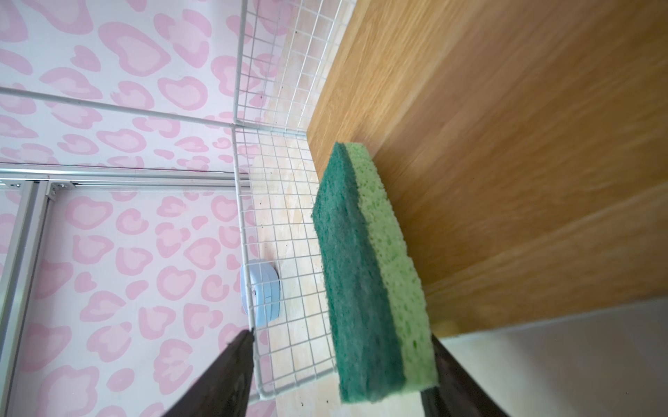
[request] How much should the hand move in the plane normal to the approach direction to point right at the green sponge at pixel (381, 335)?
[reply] Right by 16 mm, up by 17 mm
